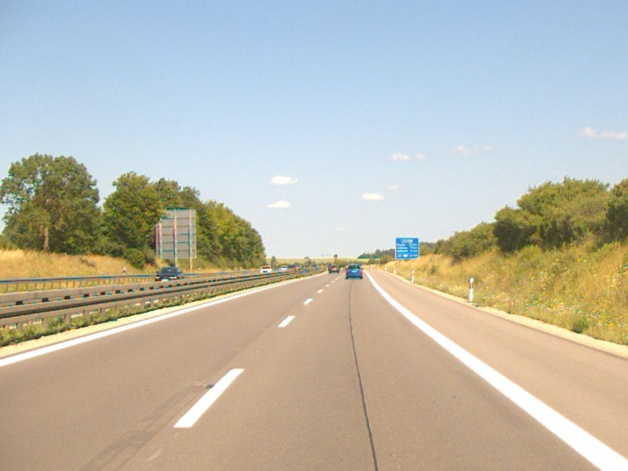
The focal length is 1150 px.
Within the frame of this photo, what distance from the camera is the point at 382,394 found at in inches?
539

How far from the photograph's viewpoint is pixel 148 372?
1641 centimetres

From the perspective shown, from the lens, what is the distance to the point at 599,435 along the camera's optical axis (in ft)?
34.5

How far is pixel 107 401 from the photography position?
13.0 m

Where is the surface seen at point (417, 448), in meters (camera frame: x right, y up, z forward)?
(0.89, -1.75, 9.90)

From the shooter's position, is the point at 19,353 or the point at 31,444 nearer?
the point at 31,444

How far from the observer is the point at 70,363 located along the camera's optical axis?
17.8 meters

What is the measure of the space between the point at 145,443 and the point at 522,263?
170 ft

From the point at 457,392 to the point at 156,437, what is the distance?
4.90 metres

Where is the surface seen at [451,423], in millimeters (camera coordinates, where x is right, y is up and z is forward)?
(1346, -1756, 11190)

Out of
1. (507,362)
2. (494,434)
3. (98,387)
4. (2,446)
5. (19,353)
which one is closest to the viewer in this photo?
(2,446)

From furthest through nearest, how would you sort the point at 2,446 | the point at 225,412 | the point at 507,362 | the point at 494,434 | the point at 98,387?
1. the point at 507,362
2. the point at 98,387
3. the point at 225,412
4. the point at 494,434
5. the point at 2,446

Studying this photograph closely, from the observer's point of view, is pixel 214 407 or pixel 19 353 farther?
pixel 19 353

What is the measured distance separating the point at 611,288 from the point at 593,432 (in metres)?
26.6

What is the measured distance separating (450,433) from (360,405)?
218 cm

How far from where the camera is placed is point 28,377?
15.7 m

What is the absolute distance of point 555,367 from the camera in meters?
17.7

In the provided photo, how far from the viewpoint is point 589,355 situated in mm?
20276

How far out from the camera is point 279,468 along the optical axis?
8.80 m

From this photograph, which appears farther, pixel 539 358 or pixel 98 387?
pixel 539 358

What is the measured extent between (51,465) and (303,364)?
957 centimetres

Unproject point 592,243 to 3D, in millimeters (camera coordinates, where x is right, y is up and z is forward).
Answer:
(12728, -344, 52064)

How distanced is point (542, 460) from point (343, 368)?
8.32 metres
